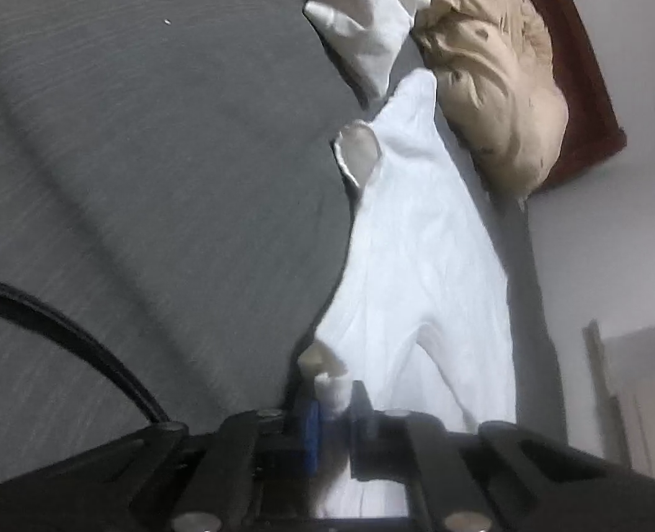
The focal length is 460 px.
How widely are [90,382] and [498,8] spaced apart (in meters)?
0.831

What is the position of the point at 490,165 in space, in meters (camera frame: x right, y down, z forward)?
(0.294, -0.184, 0.787)

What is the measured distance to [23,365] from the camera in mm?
79

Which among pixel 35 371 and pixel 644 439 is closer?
pixel 35 371

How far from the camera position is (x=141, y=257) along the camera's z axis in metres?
0.116

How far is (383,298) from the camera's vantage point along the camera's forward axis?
0.241m

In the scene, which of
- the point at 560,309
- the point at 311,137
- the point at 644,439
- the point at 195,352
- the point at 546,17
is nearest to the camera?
the point at 195,352

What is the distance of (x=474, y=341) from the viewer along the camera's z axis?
0.399 m

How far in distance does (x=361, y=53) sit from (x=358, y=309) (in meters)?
0.190

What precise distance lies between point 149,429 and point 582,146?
2164 millimetres

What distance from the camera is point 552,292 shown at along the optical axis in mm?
1377

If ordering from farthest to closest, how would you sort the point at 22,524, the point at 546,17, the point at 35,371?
the point at 546,17 → the point at 35,371 → the point at 22,524

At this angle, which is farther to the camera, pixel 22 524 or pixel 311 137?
pixel 311 137

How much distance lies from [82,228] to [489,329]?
1.451ft

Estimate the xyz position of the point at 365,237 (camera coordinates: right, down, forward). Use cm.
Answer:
(2.0, -1.5, 23.9)

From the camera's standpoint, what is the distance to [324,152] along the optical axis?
0.784 ft

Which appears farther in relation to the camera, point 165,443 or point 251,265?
point 251,265

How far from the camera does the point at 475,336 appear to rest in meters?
0.412

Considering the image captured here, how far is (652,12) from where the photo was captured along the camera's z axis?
145.6 centimetres

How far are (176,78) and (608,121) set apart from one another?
2.151 metres

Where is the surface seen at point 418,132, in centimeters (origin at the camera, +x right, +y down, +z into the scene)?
(9.2, -13.6, 44.8)

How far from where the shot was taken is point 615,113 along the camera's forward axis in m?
1.764

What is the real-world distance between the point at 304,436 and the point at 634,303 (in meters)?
1.368
